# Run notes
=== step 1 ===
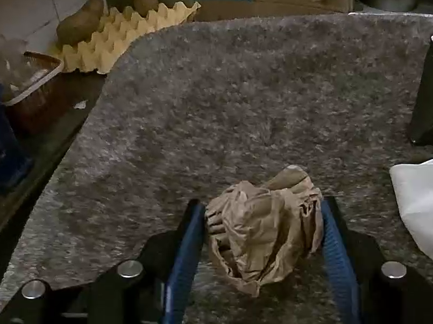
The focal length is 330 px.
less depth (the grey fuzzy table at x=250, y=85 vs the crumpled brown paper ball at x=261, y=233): The crumpled brown paper ball.
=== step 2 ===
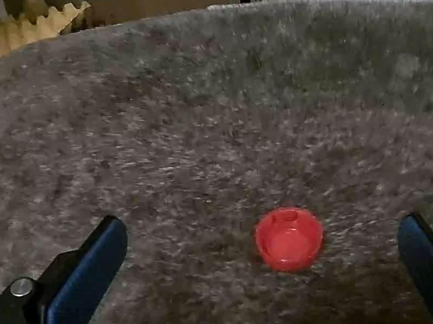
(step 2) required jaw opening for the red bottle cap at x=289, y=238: 3 cm.
